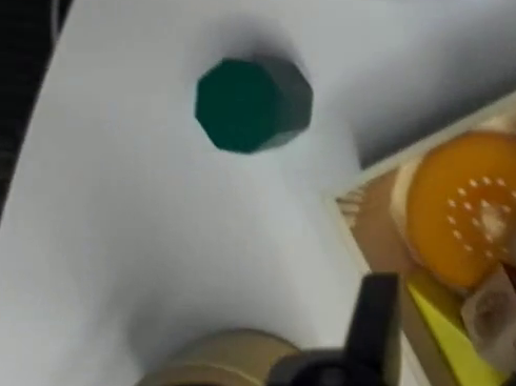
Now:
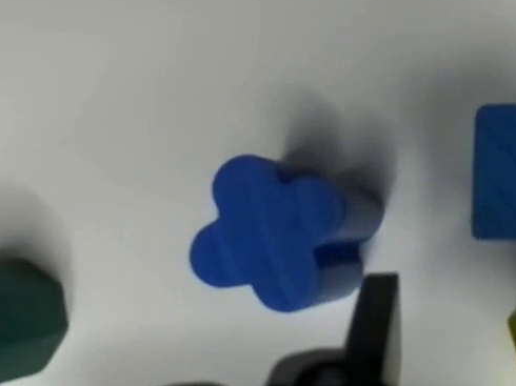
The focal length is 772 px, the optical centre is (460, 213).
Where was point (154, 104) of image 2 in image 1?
out of view
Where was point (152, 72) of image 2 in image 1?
out of view
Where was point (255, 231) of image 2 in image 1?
out of view
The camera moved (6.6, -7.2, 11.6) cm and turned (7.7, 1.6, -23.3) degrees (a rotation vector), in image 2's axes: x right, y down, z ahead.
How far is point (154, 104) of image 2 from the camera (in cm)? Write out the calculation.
Match in image 1: out of view, so can't triangulate
Estimated depth ≈ 24.6 cm
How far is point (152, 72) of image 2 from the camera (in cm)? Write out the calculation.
Match in image 1: out of view, so can't triangulate
Estimated depth ≈ 24.7 cm
